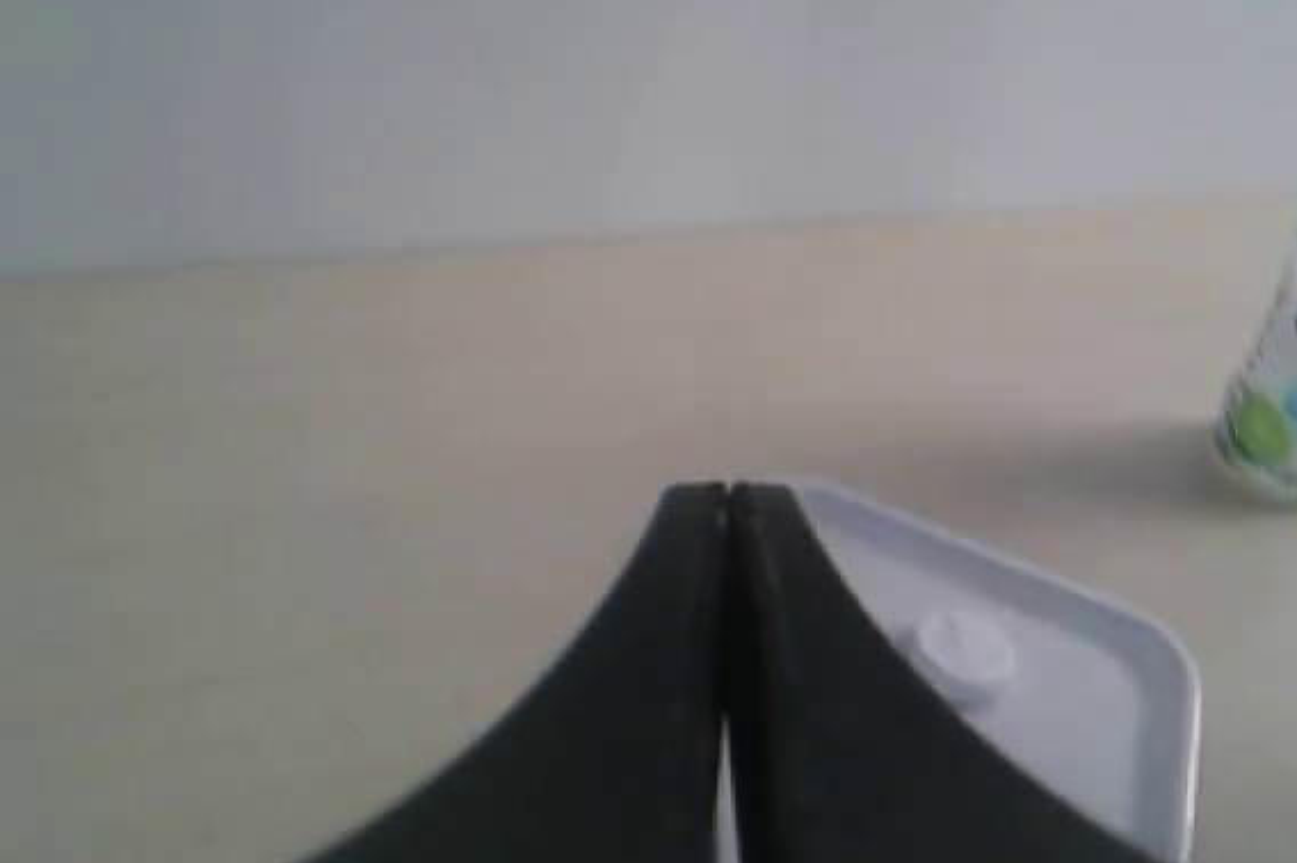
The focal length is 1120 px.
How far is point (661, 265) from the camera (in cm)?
70.5
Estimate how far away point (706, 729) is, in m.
0.077
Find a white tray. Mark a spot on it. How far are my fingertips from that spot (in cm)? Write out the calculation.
Where the fingertips would meet: pixel (742, 568), depth ≈ 12.0 cm
White tray: pixel (1092, 713), depth ≈ 44.0 cm
Forward = object depth − fingertip depth = 44.0 − 12.0 = 32.0 cm
Right of the fingertips ≈ 14.0 cm
Down from the fingertips ≈ 14.1 cm
Distance = √(forward² + right² + down²) = √(32.0² + 14.0² + 14.1²) = 37.7 cm
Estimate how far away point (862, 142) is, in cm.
73.8
